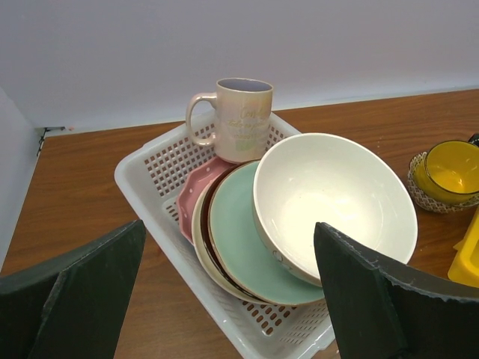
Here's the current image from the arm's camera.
Sideways, where's the pink dotted plate at column 202, row 176 compared to the fingertips?
Left 5.8 centimetres.
Measure how far the large cream bowl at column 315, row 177 is from the gripper's fingertips.
About 25.2 centimetres.
For alignment with the pale green plate at column 247, row 259, what lateral step should the arm take?
Right 1.2 centimetres.
how far till the fingertips are even with the pink dotted plate at column 202, row 176
About 24.1 centimetres.
The pale green plate at column 247, row 259: how far in front of the fingers, along the direction the hand points?
About 7.9 centimetres.
